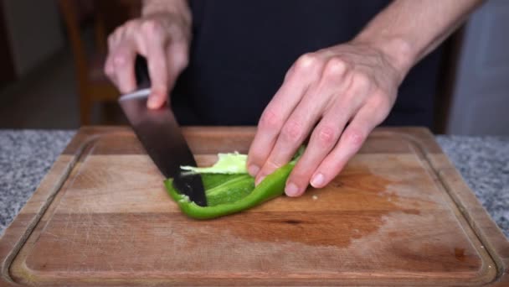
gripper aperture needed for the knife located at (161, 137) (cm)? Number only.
4.3
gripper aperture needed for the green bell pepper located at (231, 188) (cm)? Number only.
5.9
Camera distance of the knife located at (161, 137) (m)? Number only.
0.868
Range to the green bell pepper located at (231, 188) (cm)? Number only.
78.8
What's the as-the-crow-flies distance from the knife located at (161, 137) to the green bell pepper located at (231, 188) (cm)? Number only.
12.5
